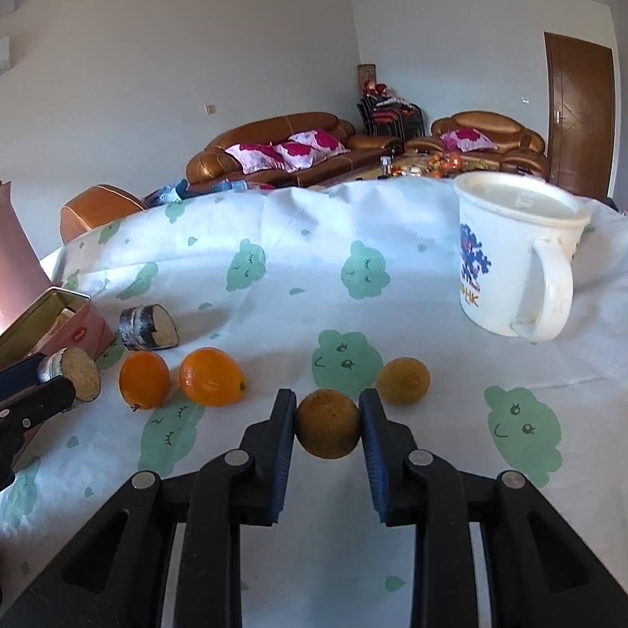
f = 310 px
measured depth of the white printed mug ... 154 mm
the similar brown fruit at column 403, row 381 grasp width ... 30 mm
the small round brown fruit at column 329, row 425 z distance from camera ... 102 mm
